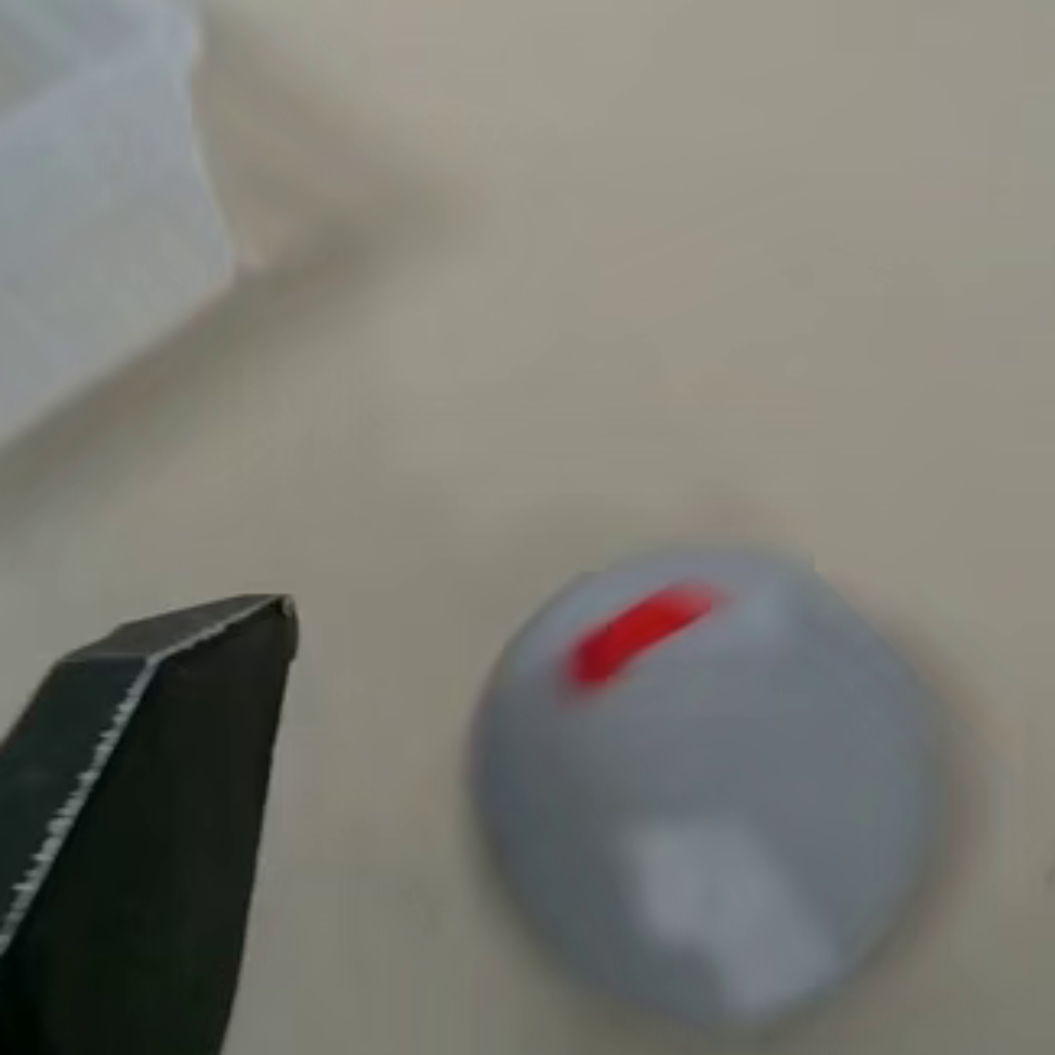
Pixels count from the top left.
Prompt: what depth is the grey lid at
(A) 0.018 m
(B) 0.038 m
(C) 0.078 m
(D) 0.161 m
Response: (D)

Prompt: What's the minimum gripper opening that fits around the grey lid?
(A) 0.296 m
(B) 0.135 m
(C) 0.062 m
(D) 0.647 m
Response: (C)

